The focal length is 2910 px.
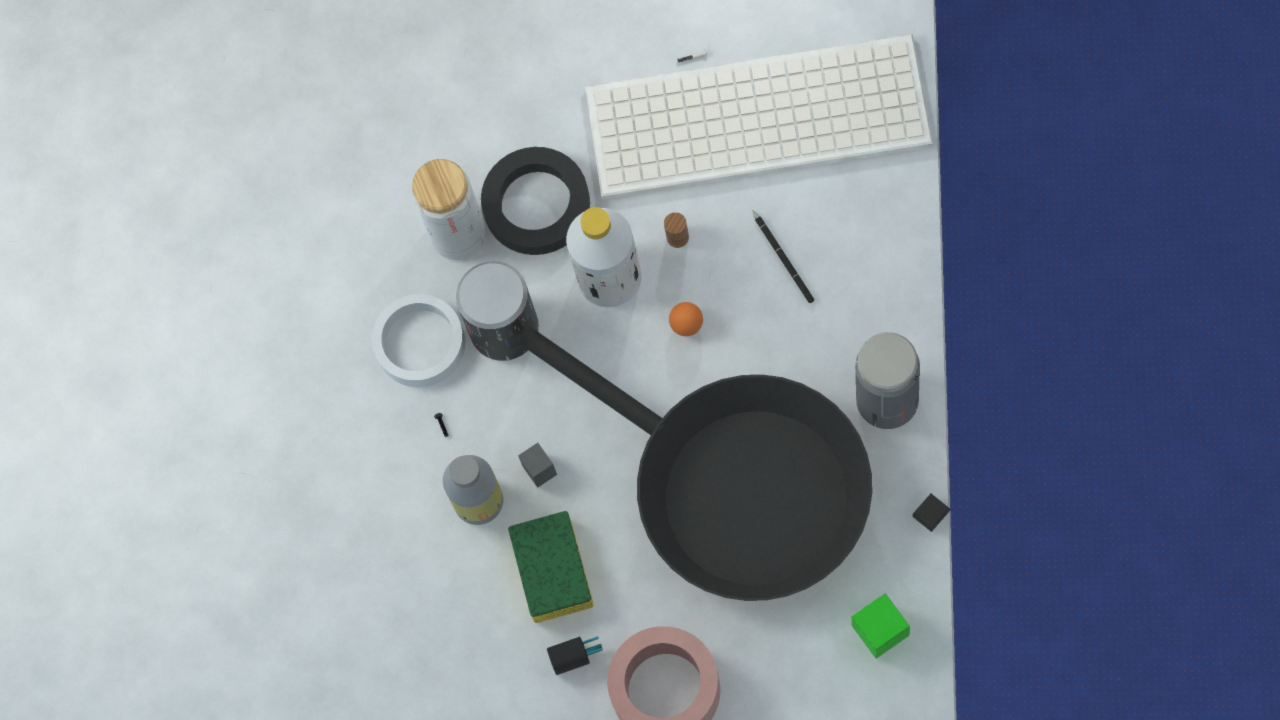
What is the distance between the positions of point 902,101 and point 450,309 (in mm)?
531

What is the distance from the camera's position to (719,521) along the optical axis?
2.990m

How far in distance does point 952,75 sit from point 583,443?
4.146ft

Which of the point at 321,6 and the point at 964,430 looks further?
the point at 964,430

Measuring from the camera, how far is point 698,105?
10.267 feet

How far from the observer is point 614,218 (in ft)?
9.743

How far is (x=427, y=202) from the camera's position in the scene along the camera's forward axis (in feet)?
9.760

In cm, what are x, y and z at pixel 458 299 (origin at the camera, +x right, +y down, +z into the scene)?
(-18.6, -6.2, 297.9)

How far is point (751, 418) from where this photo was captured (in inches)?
119.01

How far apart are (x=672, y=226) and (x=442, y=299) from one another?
25.9 cm

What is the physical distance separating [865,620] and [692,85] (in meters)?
0.625

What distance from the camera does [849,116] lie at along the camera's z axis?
10.210 feet

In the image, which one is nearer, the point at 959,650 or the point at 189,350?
the point at 189,350

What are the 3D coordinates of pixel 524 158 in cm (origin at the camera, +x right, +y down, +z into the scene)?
(-12.4, -21.6, 311.6)

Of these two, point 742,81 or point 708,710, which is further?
point 742,81

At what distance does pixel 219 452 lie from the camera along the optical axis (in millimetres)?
3062

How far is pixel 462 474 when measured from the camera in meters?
2.915
